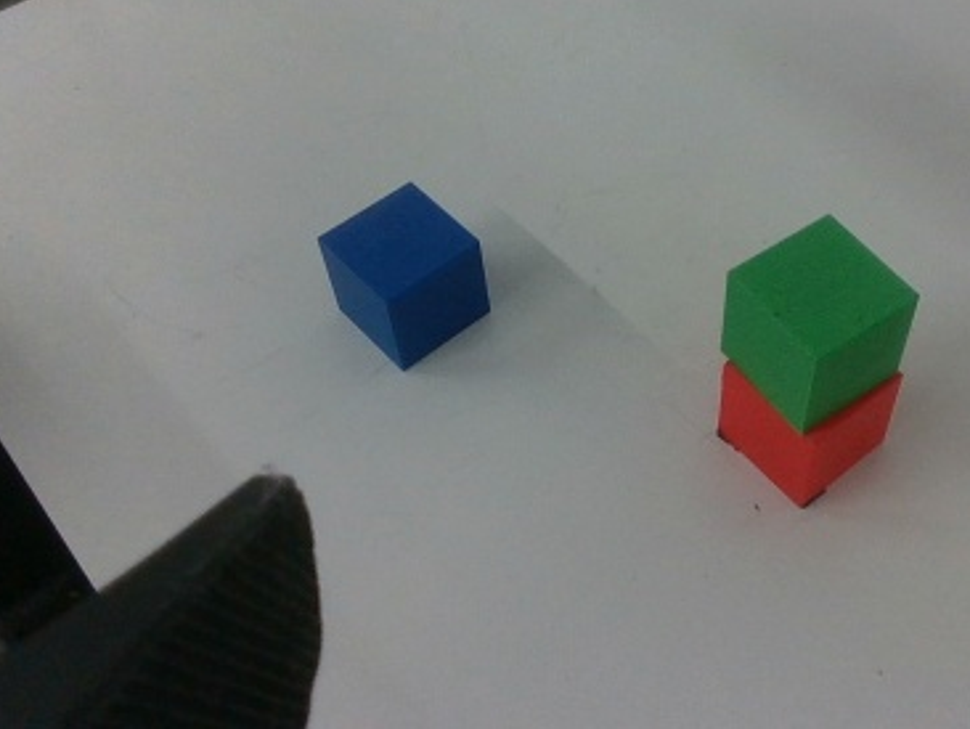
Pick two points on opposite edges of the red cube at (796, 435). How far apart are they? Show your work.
True size ≈ 6.5 cm
Opposite edges: (718, 431), (879, 441)
Size in the image = √((879 - 718)² + (441 - 431)²) = 161 px
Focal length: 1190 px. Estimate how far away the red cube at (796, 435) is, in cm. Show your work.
Distance = focal length · true size / size in the image = 1190 · 6.5 / 161 = 48.0 cm
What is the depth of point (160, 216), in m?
0.584
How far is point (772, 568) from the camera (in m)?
0.465
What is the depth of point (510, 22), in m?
0.682
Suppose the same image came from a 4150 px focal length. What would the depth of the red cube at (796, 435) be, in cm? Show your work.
Distance = focal length · true size / size in the image = 4150 · 6.5 / 161 = 167.5 cm
